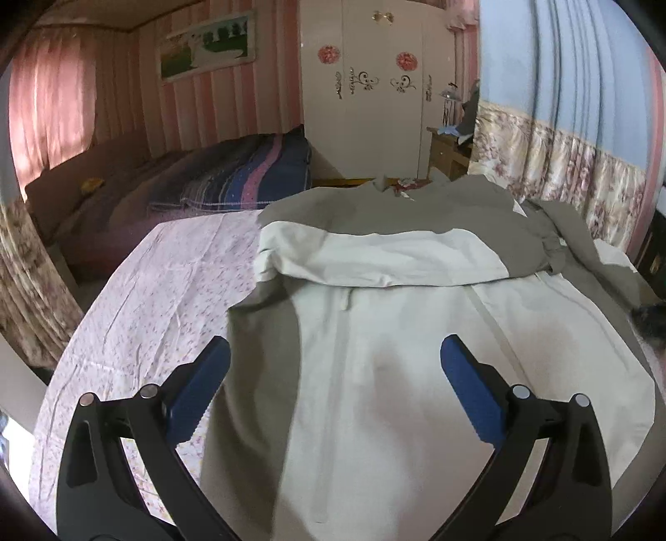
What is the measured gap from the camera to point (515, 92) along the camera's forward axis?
36.3cm

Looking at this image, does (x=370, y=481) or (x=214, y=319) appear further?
(x=214, y=319)

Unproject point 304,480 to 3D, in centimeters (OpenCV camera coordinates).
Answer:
(-1.9, 14.0, 12.5)

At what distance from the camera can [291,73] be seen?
2311mm

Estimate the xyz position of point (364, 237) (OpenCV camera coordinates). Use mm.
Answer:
(42, -40, 348)

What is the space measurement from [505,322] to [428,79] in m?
2.755

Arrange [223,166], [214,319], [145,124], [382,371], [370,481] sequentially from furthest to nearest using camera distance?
[145,124] > [223,166] > [214,319] > [382,371] > [370,481]

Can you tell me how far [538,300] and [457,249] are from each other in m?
0.130

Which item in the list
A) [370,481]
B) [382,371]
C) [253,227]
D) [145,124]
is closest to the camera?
[370,481]

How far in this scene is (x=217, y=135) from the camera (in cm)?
265.1

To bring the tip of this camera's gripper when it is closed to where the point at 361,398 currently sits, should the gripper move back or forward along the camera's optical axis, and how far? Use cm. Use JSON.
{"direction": "forward", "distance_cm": 5.2}

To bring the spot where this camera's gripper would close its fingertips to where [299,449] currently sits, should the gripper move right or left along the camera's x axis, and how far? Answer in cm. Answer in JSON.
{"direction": "left", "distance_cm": 2.3}

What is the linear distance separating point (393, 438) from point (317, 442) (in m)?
0.055

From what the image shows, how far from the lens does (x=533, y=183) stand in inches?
19.23

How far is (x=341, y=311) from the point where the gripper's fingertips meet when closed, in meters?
0.132

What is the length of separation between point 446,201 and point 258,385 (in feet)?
1.262

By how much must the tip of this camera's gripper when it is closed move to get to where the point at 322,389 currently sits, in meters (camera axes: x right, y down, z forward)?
(-0.008, 0.064, 0.061)

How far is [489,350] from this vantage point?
201 millimetres

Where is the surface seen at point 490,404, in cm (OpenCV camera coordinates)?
(4.9, 4.3, 6.0)

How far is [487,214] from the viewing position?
33.5 centimetres

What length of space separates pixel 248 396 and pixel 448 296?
22.2 centimetres

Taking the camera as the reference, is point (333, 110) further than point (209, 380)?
Yes

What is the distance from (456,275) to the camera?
0.277 meters

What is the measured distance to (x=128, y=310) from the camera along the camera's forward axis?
270mm

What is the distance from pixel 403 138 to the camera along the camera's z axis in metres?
2.361

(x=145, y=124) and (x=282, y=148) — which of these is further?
(x=145, y=124)

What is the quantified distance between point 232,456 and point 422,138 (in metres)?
2.866
